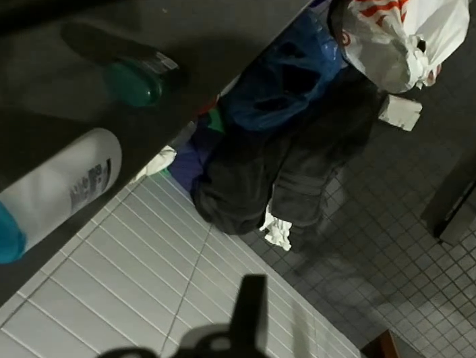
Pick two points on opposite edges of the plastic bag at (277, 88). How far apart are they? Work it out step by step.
True size ≈ 33.5 cm
Edges: (240, 126), (330, 36)
Apparent size = √((330 - 240)² + (126 - 36)²) = 127 px
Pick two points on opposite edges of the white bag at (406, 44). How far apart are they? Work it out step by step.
True size ≈ 30.2 cm
Edges: (342, 44), (459, 44)
Apparent size = 459 - 342 = 117 px
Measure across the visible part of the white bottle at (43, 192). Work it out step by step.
True size ≈ 4.6 cm
Edges: (29, 173), (65, 220)
Apparent size = √((65 - 29)² + (220 - 173)²) = 59 px
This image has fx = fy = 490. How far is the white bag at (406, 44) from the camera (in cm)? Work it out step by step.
Distance = focal length × true size / apparent size = 490 × 30.2 / 117 = 126.5 cm
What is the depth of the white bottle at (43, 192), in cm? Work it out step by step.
Distance = focal length × true size / apparent size = 490 × 4.6 / 59 = 38.2 cm
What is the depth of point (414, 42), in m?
1.211
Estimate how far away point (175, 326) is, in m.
1.011
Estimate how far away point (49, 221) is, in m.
0.388
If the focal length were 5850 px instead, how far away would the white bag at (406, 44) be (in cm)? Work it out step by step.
Distance = focal length × true size / apparent size = 5850 × 30.2 / 117 = 1510.0 cm
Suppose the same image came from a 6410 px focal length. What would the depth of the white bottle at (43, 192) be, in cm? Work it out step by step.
Distance = focal length × true size / apparent size = 6410 × 4.6 / 59 = 499.8 cm
